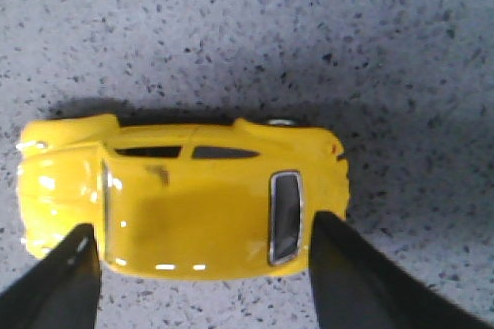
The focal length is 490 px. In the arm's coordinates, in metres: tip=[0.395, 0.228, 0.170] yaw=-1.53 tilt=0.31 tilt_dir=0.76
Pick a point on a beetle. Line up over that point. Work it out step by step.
Beetle: pixel (184, 197)
Spot straight below the gripper: (224, 230)
Offset right in the picture ~ -0.011 m
Offset up in the picture ~ 0.009 m
Picture right, in the arm's axes = (cos(yaw), sin(yaw)) = (cos(-1.53), sin(-1.53)) = (0.041, -0.999)
Picture up, in the arm's axes = (-sin(yaw), cos(yaw)) = (0.999, 0.041)
Move = offset right * picture right + offset up * picture up = -0.011 * (0.041, -0.999) + 0.009 * (0.999, 0.041) = (0.009, 0.011) m
Target = tip + move = (0.395, 0.228) + (0.009, 0.011) = (0.404, 0.239) m
Length of the move = sqrt(0.009**2 + 0.011**2) = 0.014 m
Lined up to begin with (within 0.02 m)? 0.014 < 0.02, so yes
